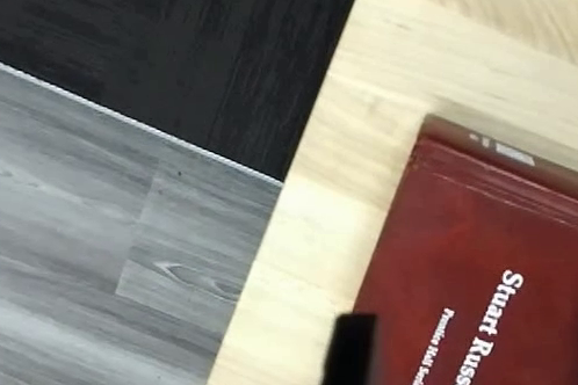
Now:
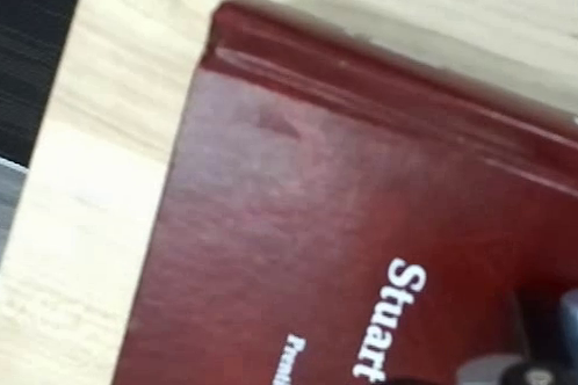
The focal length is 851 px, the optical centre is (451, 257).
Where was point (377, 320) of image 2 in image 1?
[494, 302]
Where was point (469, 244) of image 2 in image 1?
[547, 263]
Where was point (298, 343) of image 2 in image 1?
[450, 313]
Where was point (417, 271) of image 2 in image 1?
[518, 277]
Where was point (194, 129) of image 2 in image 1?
[403, 199]
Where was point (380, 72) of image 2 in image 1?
[504, 172]
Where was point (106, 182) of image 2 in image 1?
[324, 210]
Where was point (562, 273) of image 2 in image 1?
out of view
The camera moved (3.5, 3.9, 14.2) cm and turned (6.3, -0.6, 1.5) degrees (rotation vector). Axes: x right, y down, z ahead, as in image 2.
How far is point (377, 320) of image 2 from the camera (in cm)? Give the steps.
Match in image 1: (494, 302)
Lens distortion: small
Corrected for the turn = (494, 302) rotated by (-6.3, 0.6, -1.5) degrees = (506, 396)
Disparity in x = 506 - 377 = 129 px
Pixels from centre = 506 - 451 = 55 px
Depth = (focal length * move right - pixels from centre * move ahead) / disparity = (851 * 3.5 - 55 * 14.2) / 129 = (2978.5 - 781) / 129 = 2197.5 / 129 = 17.0 cm
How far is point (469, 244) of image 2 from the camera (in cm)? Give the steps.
Match in image 1: (547, 263)
Lens distortion: small
Corrected for the turn = (547, 263) rotated by (-6.3, 0.6, -1.5) degrees = (558, 354)
Disparity in y = 354 - 244 = 110 px
Pixels from centre = 354 - 257 = 97 px
Depth = (focal length * move down - pixels from centre * move ahead) / disparity = (851 * 3.9 - 97 * 14.2) / 110 = (3318.9 - 1377.4) / 110 = 1941.5 / 110 = 17.6 cm
